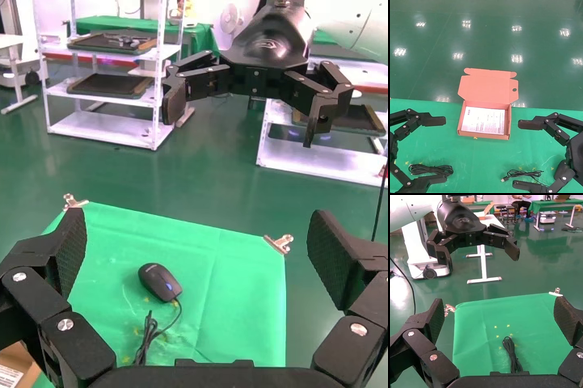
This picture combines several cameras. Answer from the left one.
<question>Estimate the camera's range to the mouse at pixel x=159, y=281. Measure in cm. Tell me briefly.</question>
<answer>The range from the camera to the mouse at pixel x=159, y=281 is 85.4cm.</answer>
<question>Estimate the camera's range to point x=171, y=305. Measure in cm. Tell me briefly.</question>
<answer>The range from the camera to point x=171, y=305 is 83.0cm.</answer>
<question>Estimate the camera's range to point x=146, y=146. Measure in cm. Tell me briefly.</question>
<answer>The range from the camera to point x=146, y=146 is 315.9cm.</answer>
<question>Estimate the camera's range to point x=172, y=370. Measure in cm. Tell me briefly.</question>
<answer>The range from the camera to point x=172, y=370 is 7.2cm.</answer>
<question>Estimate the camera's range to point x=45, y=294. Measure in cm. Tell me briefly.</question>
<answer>The range from the camera to point x=45, y=294 is 9.6cm.</answer>
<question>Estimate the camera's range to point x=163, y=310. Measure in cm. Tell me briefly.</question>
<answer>The range from the camera to point x=163, y=310 is 81.9cm.</answer>
